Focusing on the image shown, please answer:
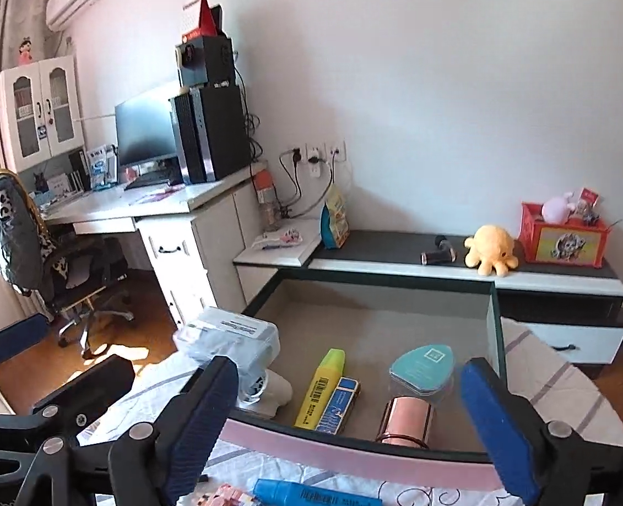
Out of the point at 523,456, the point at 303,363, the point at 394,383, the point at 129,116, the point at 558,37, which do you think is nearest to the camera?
the point at 523,456

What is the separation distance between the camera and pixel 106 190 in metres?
1.771

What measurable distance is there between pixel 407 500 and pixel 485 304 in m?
0.251

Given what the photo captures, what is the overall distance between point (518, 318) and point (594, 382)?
494 mm

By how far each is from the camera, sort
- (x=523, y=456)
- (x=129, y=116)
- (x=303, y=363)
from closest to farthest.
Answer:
(x=523, y=456)
(x=303, y=363)
(x=129, y=116)

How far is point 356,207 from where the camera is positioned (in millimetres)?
1428

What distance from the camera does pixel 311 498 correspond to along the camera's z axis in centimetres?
20.8

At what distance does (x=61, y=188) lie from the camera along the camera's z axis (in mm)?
1862

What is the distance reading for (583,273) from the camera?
35.93 inches

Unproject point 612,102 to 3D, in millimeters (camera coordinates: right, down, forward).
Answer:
(1123, -615, 818)

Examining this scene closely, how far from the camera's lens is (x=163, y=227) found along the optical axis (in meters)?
1.128

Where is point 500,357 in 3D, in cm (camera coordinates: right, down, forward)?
(17.0, 9.4, 26.2)

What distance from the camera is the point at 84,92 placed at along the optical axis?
1.737 m

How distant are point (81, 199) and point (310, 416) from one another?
81.28 inches

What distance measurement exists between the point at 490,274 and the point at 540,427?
3.572ft

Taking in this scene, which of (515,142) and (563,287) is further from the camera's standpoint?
(515,142)

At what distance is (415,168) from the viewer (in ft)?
4.137

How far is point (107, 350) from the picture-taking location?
1.548 metres

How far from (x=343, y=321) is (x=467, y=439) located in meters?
0.217

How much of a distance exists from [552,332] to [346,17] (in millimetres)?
1391

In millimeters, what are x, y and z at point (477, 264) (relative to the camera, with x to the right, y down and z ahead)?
(563, 35, 1058)

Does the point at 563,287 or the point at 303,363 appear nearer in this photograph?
the point at 303,363
